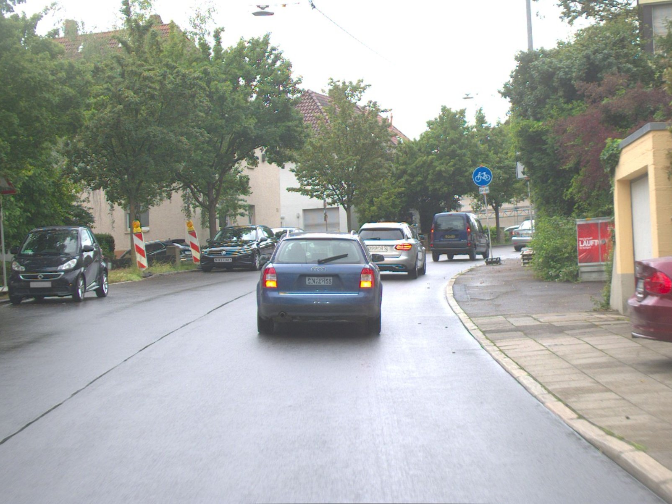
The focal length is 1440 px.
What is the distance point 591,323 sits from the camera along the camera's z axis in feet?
65.0

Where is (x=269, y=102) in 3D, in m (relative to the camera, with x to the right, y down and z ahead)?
(-2.34, -5.26, 50.82)

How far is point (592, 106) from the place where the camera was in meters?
33.8

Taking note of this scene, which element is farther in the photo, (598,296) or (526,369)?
(598,296)

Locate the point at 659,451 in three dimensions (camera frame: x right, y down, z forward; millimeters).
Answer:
(2100, 1287, 9311)

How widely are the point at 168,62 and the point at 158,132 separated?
2853 mm

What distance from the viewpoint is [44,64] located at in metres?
29.0

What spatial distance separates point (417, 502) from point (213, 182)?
47.9 metres

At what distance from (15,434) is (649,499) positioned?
4.94 meters

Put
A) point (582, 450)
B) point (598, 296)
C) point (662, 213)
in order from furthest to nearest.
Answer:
point (598, 296)
point (662, 213)
point (582, 450)

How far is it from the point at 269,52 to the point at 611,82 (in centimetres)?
2084

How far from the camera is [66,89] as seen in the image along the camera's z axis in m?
29.7

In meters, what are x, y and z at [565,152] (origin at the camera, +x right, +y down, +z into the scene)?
(5.31, -2.28, 33.28)

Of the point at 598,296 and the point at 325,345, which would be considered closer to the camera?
the point at 325,345

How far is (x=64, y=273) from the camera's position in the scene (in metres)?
29.1

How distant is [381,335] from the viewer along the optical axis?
19357mm

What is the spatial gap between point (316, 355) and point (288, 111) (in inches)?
1401

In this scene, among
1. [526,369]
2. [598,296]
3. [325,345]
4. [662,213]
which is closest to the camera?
[526,369]

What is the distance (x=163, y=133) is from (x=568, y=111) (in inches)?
560

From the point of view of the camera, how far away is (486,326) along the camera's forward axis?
2062 centimetres

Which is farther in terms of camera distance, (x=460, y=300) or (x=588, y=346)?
(x=460, y=300)

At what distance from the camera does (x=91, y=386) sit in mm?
13713

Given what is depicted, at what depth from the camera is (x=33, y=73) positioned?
29.0 meters
